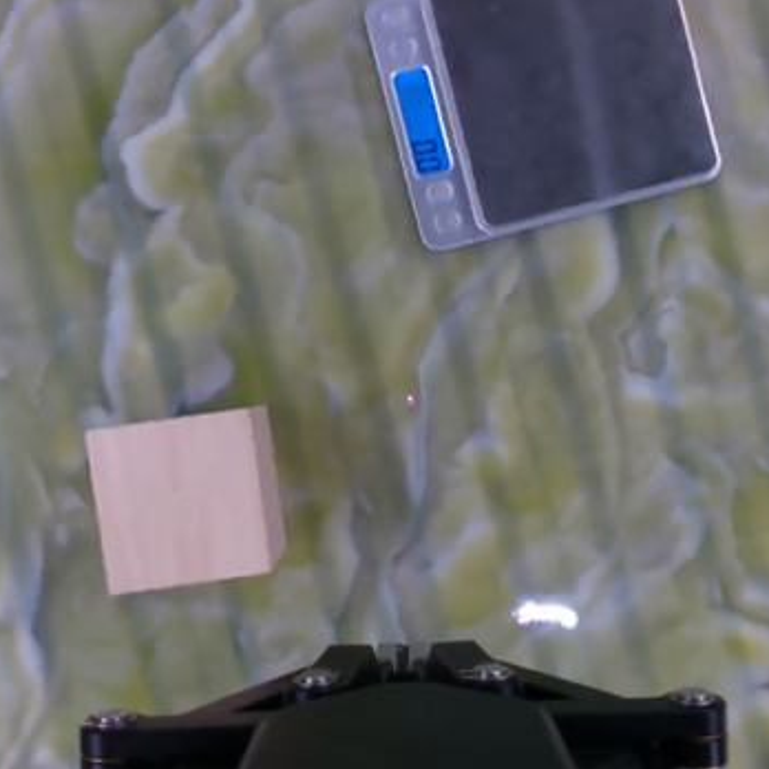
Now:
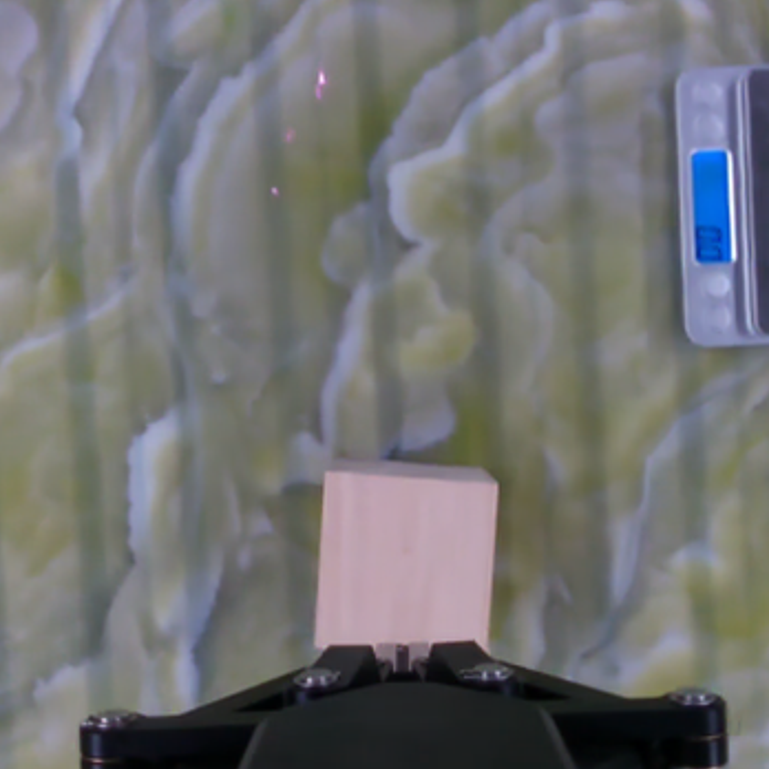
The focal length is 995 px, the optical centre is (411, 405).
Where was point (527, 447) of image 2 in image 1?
[304, 378]
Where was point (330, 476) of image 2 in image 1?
[93, 443]
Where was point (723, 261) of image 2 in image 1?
[443, 169]
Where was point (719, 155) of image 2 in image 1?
[418, 73]
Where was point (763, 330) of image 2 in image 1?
[491, 224]
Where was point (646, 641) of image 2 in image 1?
[451, 532]
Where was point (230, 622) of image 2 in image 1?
[62, 596]
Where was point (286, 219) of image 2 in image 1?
[34, 213]
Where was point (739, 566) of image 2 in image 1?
[523, 447]
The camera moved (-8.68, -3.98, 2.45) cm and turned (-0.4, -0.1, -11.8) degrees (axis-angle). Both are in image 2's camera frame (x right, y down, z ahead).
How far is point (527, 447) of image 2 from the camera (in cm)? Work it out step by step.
Match in image 1: (304, 378)
Lens distortion: small
Corrected for the turn = (304, 378) rotated by (0.4, 0.1, 11.8) degrees = (314, 350)
Parallax in x = 314 - 527 = -213 px
Pixels from centre = 314 - 411 = -97 px
Depth = (focal length * move right - pixels from centre * move ahead) / parallax = (995 * (-8.68) - (-97) * 2.45) / (-213) = (-8636.6 - (-237.65)) / (-213) = -8398.95 / (-213) = 39.4 cm
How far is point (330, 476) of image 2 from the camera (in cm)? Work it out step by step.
Match in image 1: (93, 443)
Lens distortion: small
Corrected for the turn = (93, 443) rotated by (0.4, 0.1, 11.8) degrees = (95, 370)
Parallax in x = 95 - 330 = -235 px
Pixels from centre = 95 - 411 = -316 px
Depth = (focal length * move right - pixels from centre * move ahead) / parallax = (995 * (-8.68) - (-316) * 2.45) / (-235) = (-8636.6 - (-774.2)) / (-235) = -7862.4 / (-235) = 33.5 cm
